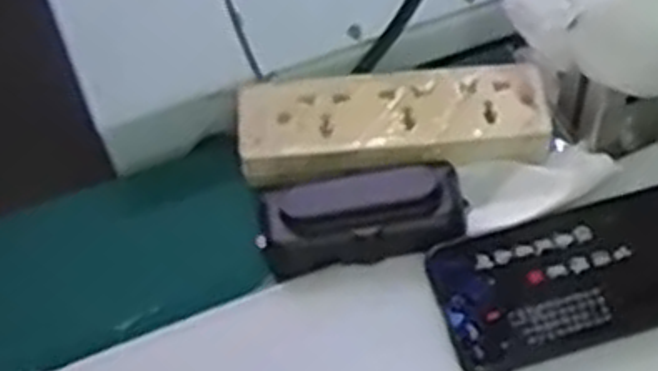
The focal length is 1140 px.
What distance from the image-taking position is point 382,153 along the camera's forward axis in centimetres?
60.9

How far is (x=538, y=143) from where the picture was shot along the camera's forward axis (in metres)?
0.618

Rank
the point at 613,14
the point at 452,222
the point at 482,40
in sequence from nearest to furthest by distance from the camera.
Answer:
1. the point at 613,14
2. the point at 452,222
3. the point at 482,40

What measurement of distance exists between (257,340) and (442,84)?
0.179 meters

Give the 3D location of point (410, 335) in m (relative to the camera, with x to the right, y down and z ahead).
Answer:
(0.041, 0.075, 0.567)

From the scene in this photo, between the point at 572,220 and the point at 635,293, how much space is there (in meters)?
0.053

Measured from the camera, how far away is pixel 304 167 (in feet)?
2.023

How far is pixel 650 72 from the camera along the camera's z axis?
1.785 feet

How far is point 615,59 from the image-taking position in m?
0.541

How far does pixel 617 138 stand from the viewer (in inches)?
24.26

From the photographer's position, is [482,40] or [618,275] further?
[482,40]

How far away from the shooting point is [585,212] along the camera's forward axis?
0.596m

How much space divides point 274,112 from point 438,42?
112 mm

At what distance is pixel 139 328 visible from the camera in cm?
59.7

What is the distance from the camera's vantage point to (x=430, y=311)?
0.573 metres

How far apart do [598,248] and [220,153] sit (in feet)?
0.719

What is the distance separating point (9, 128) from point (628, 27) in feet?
4.653

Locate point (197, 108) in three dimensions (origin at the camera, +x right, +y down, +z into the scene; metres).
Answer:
(-0.073, -0.043, 0.651)

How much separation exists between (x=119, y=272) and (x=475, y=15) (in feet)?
0.822

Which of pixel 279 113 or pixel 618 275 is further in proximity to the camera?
pixel 279 113

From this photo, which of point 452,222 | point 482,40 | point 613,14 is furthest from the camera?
point 482,40

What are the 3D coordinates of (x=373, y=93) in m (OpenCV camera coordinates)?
(0.025, -0.051, 0.636)
